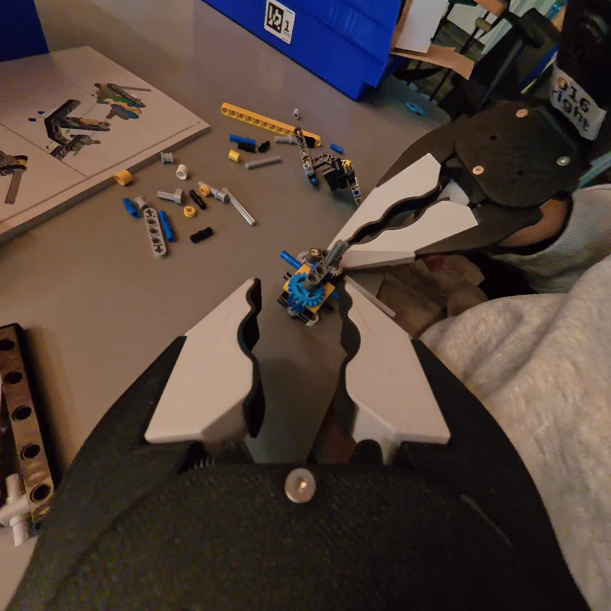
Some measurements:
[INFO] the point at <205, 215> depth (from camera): 19 centimetres
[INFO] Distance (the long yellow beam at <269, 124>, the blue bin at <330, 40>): 17 centimetres
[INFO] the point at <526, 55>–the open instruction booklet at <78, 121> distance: 239 centimetres
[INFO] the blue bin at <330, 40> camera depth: 33 centimetres
